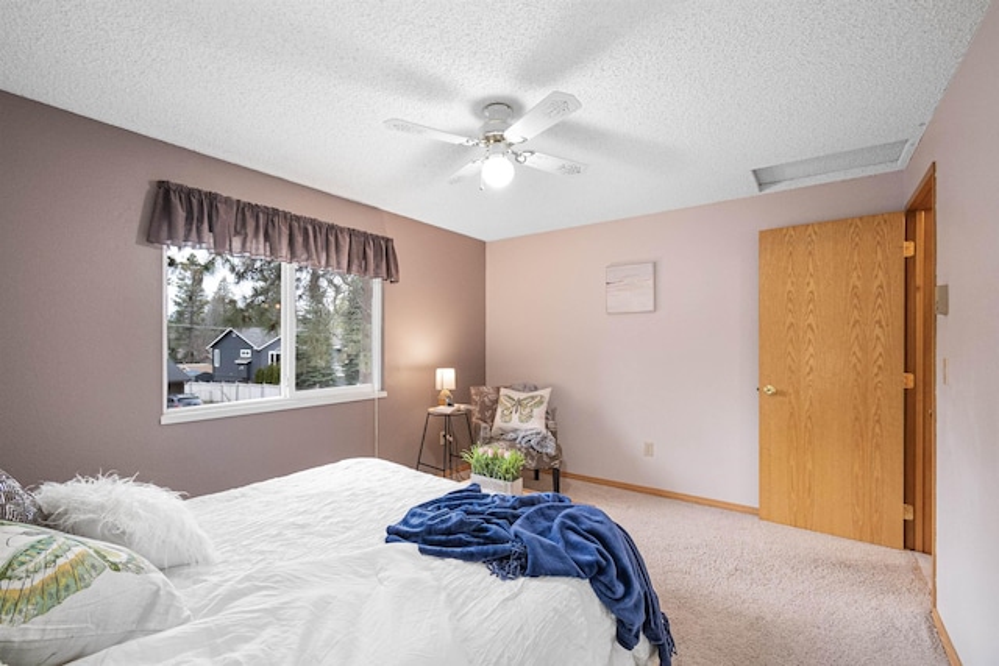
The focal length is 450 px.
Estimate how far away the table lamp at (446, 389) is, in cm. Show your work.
Edges: (445, 367), (445, 405)
Real size ≈ 34.9 cm
Size in pixels = 405 − 367 = 38 px
Distance from the camera = focal length × real size / size in pixels = 450 × 34.9 / 38 = 413.3 cm
